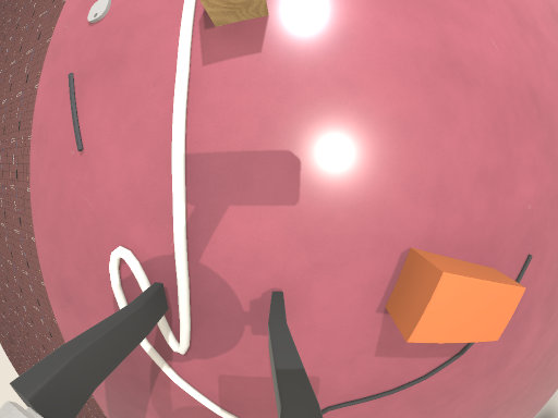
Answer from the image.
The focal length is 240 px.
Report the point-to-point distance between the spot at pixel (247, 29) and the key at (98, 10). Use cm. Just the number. 12.4
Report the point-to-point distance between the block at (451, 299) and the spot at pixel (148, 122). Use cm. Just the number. 17.6
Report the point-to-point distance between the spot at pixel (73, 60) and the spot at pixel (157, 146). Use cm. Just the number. 11.4
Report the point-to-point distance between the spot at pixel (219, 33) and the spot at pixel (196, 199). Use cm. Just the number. 9.1
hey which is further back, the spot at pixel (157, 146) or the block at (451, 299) spot at pixel (157, 146)
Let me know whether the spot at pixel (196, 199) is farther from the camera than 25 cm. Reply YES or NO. NO.
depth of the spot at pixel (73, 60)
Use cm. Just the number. 10.4
